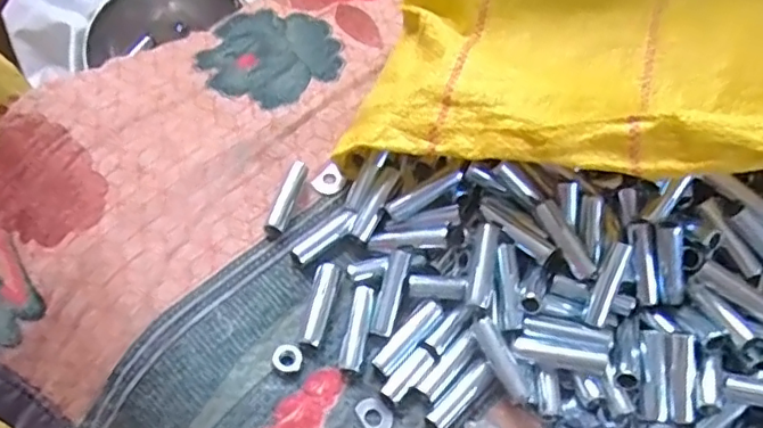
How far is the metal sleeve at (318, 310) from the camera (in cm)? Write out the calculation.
Edge pixels: (330, 262), (311, 346)
True size ≈ 4.2 cm
Size in the image = √((330 - 311)² + (346 - 262)²) = 86 px
Focal length ≈ 660 px
Depth = focal length × true size / size in the image = 660 × 4.2 / 86 = 32.2 cm
